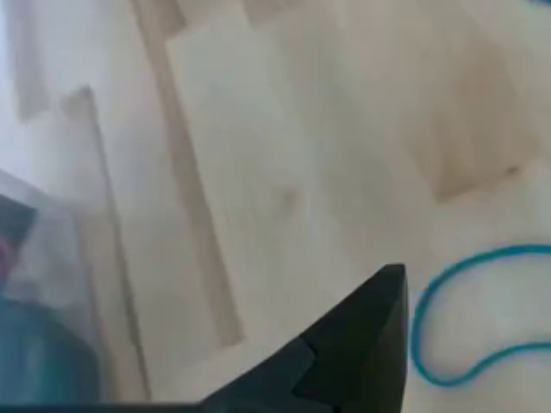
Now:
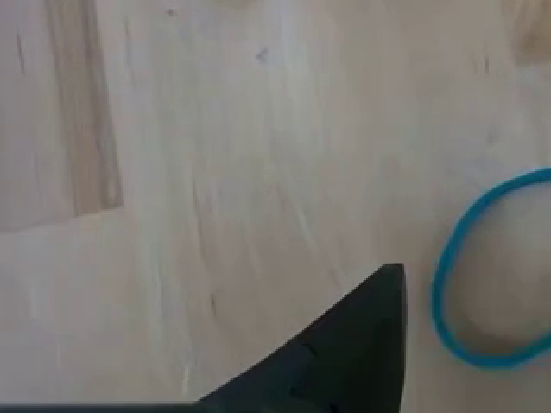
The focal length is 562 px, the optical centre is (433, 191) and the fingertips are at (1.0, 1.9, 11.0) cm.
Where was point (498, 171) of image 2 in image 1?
[436, 269]
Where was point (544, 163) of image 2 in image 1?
[462, 256]
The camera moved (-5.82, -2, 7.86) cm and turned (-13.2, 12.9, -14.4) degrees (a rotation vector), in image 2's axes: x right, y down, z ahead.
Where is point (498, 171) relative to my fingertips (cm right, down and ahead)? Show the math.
In image 1: (436, 269)
Lens distortion: small
Corrected for the turn = (436, 269) rotated by (13.2, -12.9, 14.4) degrees = (305, 122)
Parallax in x = 305 − 498 = -193 px
Pixels from centre = 305 − 433 = -128 px
Depth = (focal length × move right − pixels from centre × move ahead) / parallax = (562 × (-5.82) − (-128) × 7.86) / (-193) = (-3270.84 − (-1006.08)) / (-193) = -2264.76 / (-193) = 11.7 cm
Right of the camera = (x − centre x) × depth / focal length = (498 − 433) × 11.7 / 562 = 1.4 cm
Down from the camera = (y − centre y) × depth / focal length = (171 − 191) × 11.7 / 562 = -0.4 cm
From the fingertips = (right, down, depth) − fingertips = (1.4, -0.4, 11.7) − (1.0, 1.9, 11.0) = (0.4, -2.3, 0.7) cm
Would closing now pinch that exact spot? no
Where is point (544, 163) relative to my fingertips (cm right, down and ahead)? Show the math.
In image 1: (462, 256)
Lens distortion: small
Corrected for the turn = (462, 256) rotated by (13.2, -12.9, 14.4) degrees = (334, 116)
Parallax in x = 334 − 544 = -210 px
Pixels from centre = 334 − 433 = -99 px
Depth = (focal length × move right − pixels from centre × move ahead) / parallax = (562 × (-5.82) − (-99) × 7.86) / (-210) = (-3270.84 − (-778.14)) / (-210) = -2492.7 / (-210) = 11.9 cm
Right of the camera = (x − centre x) × depth / focal length = (544 − 433) × 11.9 / 562 = 2.4 cm
Down from the camera = (y − centre y) × depth / focal length = (163 − 191) × 11.9 / 562 = -0.6 cm
From the fingertips = (right, down, depth) − fingertips = (2.4, -0.6, 11.9) − (1.0, 1.9, 11.0) = (1.4, -2.5, 0.9) cm
Would closing now pinch that exact spot? no
